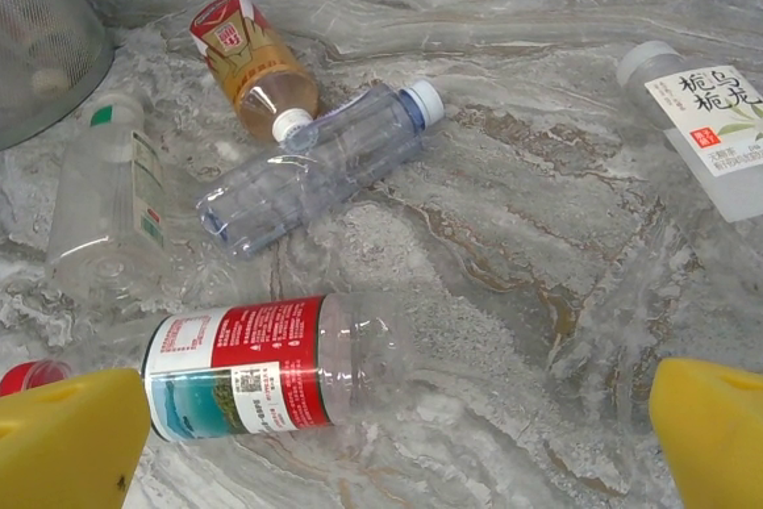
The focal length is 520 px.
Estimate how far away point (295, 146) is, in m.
0.35
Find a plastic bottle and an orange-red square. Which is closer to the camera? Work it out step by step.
Plastic bottle: pixel (315, 361), depth: about 24.1 cm
Orange-red square: pixel (703, 137), depth: about 27.9 cm
Comparison: 24.1 < 27.9
Closer to the camera: plastic bottle
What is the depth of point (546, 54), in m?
0.42
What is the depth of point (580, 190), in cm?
33.6
